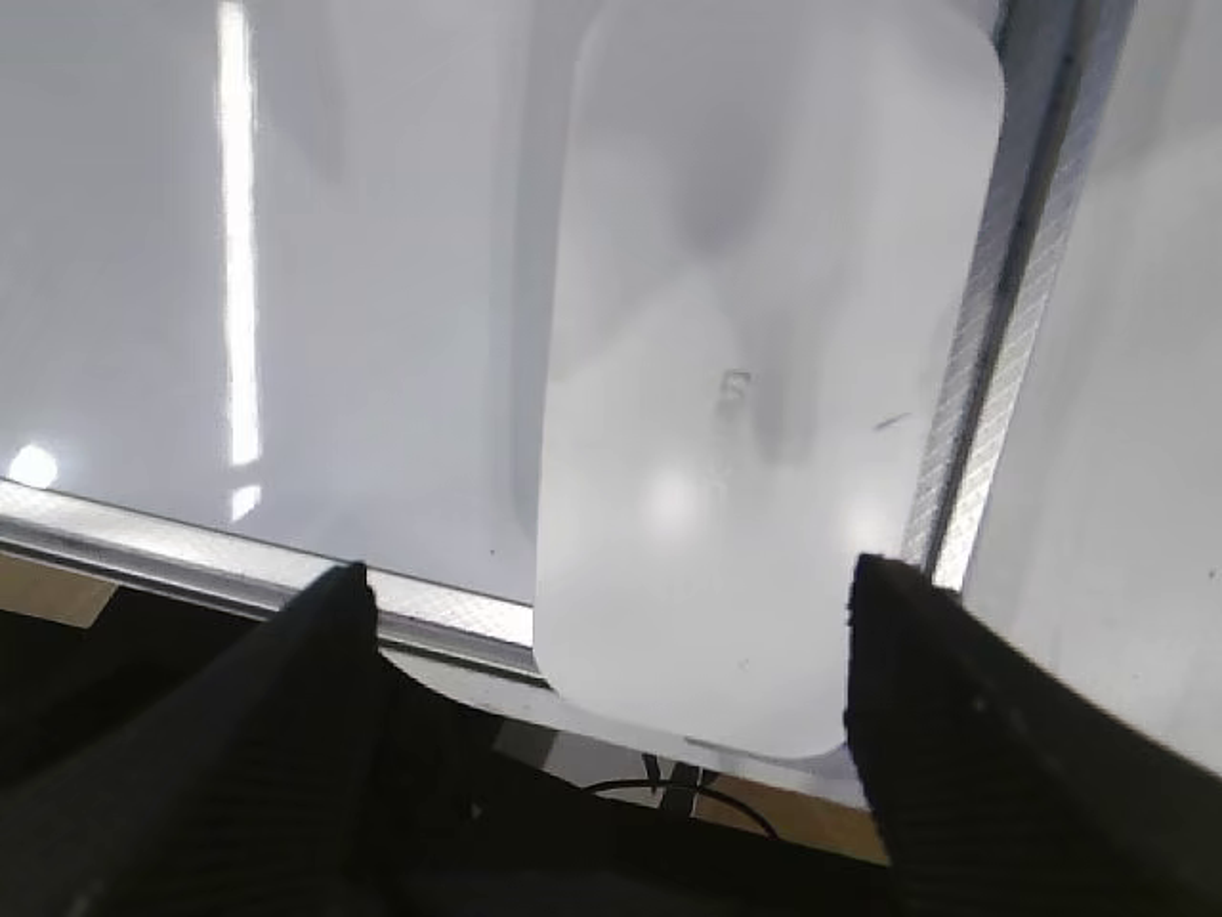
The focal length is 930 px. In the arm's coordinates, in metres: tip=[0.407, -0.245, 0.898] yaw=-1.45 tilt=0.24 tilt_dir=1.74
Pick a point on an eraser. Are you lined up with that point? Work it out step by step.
Eraser: pixel (764, 383)
Spot straight below the gripper: (655, 484)
Gap right in the image: about 0.016 m
Gap up in the image: about 0.019 m
Image right, in the arm's axes = (cos(yaw), sin(yaw)) = (cos(-1.45), sin(-1.45)) = (0.121, -0.993)
Image up, in the arm's axes = (-sin(yaw), cos(yaw)) = (0.993, 0.121)
Move = gap right * image right + gap up * image up = 0.016 * (0.121, -0.993) + 0.019 * (0.993, 0.121) = (0.021, -0.014) m
New position = tip + move = (0.407, -0.245) + (0.021, -0.014) = (0.428, -0.259) m
Distance to move = sqrt(0.021^2 + (-0.014)^2) = 0.025 m
Lined up (within 0.02 m)? 0.025 >= 0.02, so no
